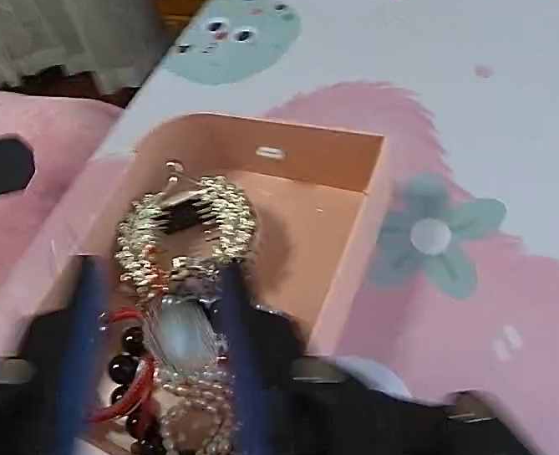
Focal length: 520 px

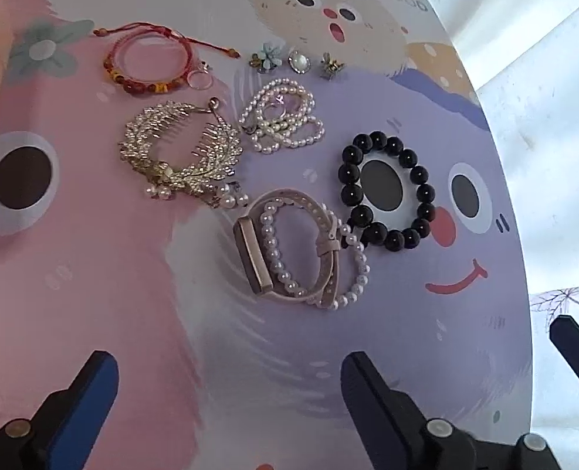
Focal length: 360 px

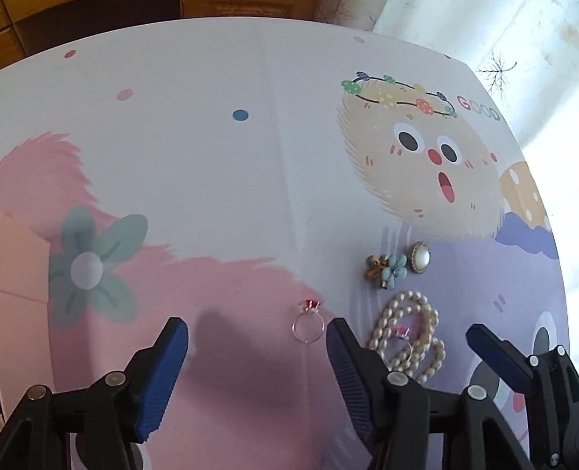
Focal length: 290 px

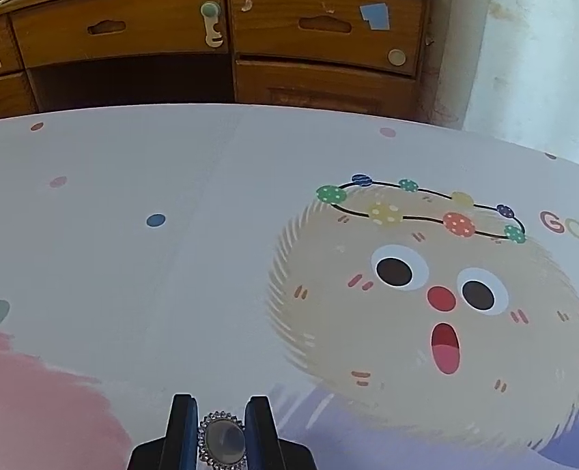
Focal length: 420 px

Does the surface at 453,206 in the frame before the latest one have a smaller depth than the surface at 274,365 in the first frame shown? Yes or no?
no
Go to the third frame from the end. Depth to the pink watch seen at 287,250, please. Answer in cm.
22.5
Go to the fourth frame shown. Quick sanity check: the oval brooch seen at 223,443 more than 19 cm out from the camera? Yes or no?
no
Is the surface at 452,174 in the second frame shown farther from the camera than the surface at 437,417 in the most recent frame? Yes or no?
yes
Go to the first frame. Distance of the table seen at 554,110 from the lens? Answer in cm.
28.7
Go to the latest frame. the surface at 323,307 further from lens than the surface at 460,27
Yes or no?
no
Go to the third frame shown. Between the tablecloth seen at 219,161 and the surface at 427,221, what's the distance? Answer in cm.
14.3
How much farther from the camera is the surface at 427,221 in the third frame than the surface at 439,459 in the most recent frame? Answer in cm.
4.8
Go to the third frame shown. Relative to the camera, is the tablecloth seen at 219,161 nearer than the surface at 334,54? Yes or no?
yes
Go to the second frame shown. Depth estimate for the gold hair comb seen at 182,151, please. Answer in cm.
21.4
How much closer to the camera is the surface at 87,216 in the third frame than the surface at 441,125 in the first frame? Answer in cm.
16.5
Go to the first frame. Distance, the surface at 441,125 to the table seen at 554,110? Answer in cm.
7.8
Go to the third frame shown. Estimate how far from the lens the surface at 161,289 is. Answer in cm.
13.4
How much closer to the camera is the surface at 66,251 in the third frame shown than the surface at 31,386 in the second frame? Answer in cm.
2.1
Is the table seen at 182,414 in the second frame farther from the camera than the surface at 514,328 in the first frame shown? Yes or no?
no
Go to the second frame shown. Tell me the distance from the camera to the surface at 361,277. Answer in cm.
23.7
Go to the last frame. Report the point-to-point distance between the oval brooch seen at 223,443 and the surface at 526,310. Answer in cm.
16.5
